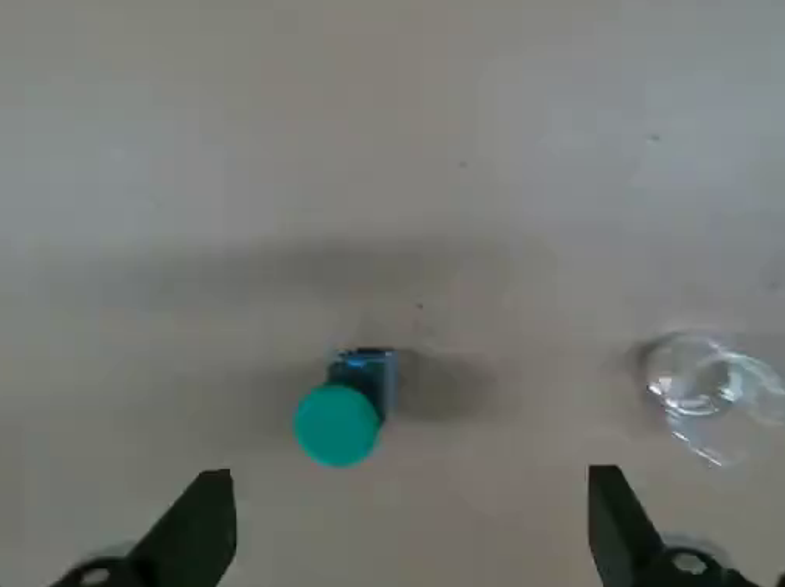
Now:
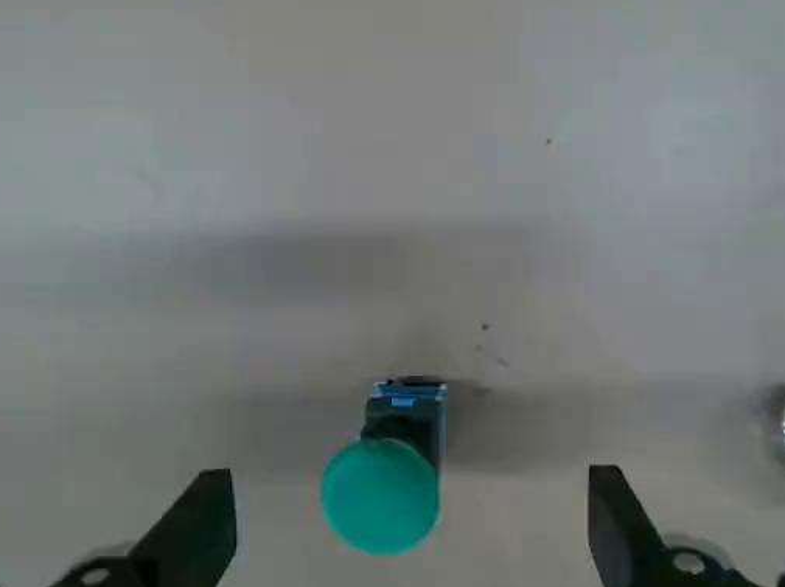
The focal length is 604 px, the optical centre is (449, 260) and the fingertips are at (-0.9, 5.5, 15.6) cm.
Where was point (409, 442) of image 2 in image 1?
[360, 390]
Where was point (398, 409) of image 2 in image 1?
[352, 368]
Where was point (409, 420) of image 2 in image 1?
[360, 375]
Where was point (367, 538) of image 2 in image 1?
[327, 452]
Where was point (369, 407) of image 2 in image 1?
[330, 368]
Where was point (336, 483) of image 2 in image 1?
[305, 415]
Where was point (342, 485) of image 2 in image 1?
[309, 416]
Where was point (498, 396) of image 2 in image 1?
[432, 361]
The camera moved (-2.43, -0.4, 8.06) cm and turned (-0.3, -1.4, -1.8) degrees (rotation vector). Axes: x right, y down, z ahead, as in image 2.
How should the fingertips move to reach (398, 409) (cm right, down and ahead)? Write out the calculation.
Match in image 1: (352, 368)
Lens distortion: small
Without the rotation = (352, 368) rotated by (0.3, 1.4, 1.8) degrees = (364, 361)
Parallax in y = 361 − 409 = -48 px
Pixels from centre = 361 − 260 = 101 px
Depth = (focal length × move down − pixels from centre × move ahead) / parallax = (604 × (-0.4) − 101 × 8.06) / (-48) = (-241.6 − 814.06) / (-48) = -1055.66 / (-48) = 22.0 cm
Right of the camera = (x − centre x) × depth / focal length = (398 − 449) × 22.0 / 604 = -1.9 cm
Down from the camera = (y − centre y) × depth / focal length = (409 − 260) × 22.0 / 604 = 5.4 cm
Offset = (right, down, depth) − fingertips = (-1.9, 5.4, 22.0) − (-0.9, 5.5, 15.6) = (-1.0, -0.1, 6.4) cm
Between the fingers? no
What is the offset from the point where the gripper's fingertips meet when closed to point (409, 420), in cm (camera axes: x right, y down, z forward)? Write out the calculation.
Match in image 1: (360, 375)
Lens distortion: small
Without the rotation = (360, 375) rotated by (0.3, 1.4, 1.8) degrees = (372, 369)
Parallax in y = 369 − 420 = -51 px
Pixels from centre = 369 − 260 = 109 px
Depth = (focal length × move down − pixels from centre × move ahead) / parallax = (604 × (-0.4) − 109 × 8.06) / (-51) = (-241.6 − 878.54) / (-51) = -1120.14 / (-51) = 22.0 cm
Right of the camera = (x − centre x) × depth / focal length = (409 − 449) × 22.0 / 604 = -1.5 cm
Down from the camera = (y − centre y) × depth / focal length = (420 − 260) × 22.0 / 604 = 5.8 cm
Offset = (right, down, depth) − fingertips = (-1.5, 5.8, 22.0) − (-0.9, 5.5, 15.6) = (-0.6, 0.3, 6.4) cm
Between the fingers? no
